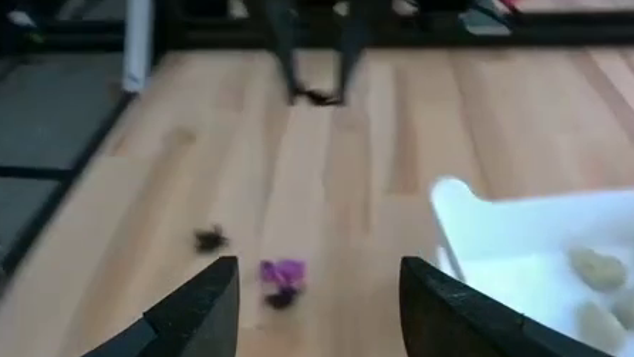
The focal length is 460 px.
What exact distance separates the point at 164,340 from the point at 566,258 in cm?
33.8

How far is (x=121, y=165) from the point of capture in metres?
0.44

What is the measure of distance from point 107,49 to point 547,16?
1.967 feet

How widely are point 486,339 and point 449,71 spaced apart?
534mm

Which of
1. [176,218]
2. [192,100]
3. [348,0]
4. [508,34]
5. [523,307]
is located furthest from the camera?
[508,34]

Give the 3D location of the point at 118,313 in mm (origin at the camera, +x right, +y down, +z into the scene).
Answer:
(-139, 95, 311)

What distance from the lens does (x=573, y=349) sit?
6.7 centimetres

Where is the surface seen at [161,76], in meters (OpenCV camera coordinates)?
(-0.198, -0.130, 0.585)

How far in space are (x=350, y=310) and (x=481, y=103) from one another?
30.1 centimetres

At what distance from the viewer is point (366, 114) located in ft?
1.64

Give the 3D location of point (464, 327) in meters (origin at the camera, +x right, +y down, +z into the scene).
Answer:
(0.024, 0.024, 0.076)

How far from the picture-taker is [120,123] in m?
0.50

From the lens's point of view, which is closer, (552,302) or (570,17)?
(552,302)

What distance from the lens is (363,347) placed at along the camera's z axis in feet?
0.95

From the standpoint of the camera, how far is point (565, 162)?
0.43 m

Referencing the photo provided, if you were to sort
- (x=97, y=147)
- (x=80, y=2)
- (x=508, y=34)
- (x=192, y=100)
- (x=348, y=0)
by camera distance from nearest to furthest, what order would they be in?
(x=348, y=0), (x=97, y=147), (x=192, y=100), (x=508, y=34), (x=80, y=2)

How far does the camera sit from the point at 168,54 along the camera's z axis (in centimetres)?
63.2

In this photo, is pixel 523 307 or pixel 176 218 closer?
pixel 523 307

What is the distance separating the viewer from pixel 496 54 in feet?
1.96

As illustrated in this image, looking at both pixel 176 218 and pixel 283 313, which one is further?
pixel 176 218

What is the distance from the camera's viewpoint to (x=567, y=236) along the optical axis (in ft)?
1.08

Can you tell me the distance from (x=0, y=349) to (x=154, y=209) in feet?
0.50

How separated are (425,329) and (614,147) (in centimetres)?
43.7
